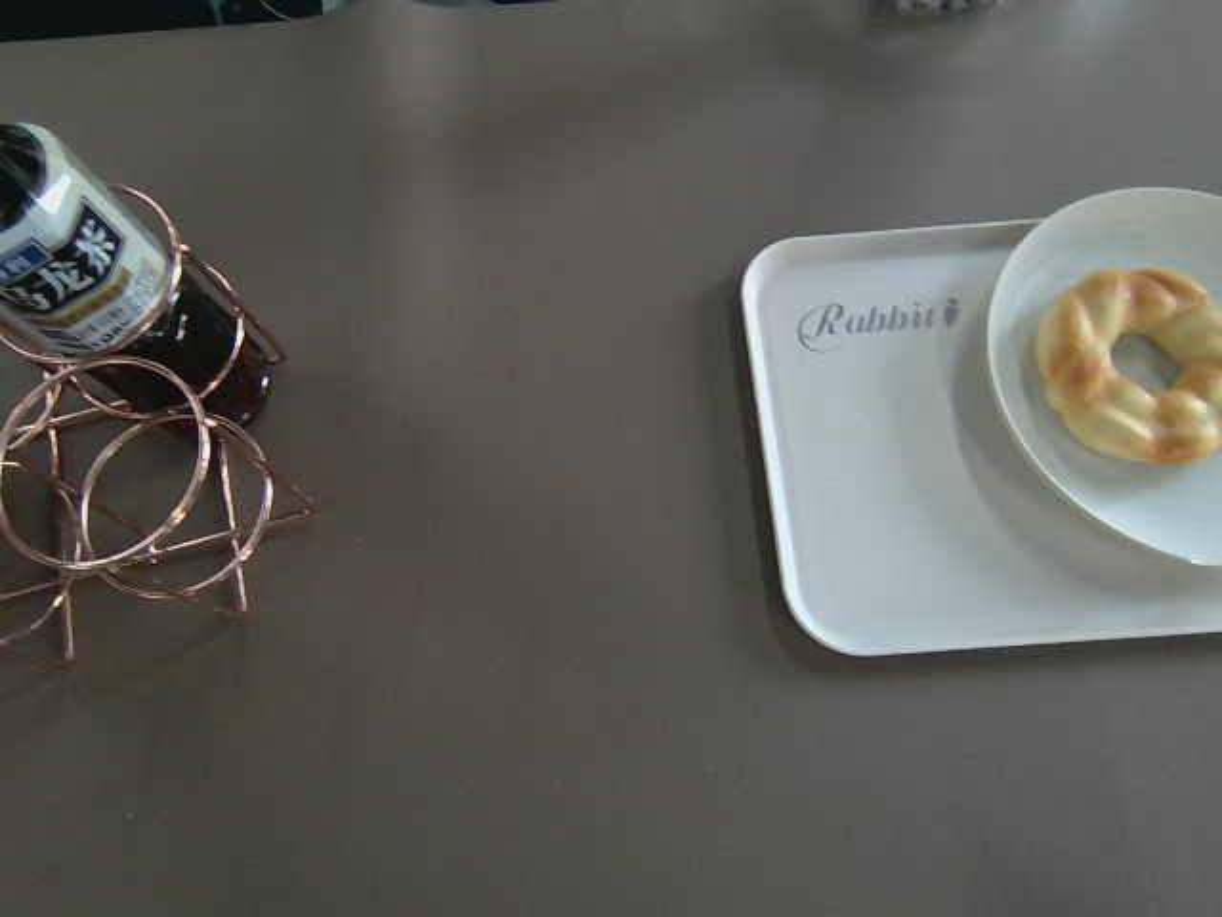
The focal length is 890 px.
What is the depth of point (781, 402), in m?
0.460
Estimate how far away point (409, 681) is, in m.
0.422
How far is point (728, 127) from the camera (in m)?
0.518
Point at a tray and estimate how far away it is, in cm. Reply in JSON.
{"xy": [927, 543], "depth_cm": 43.2}
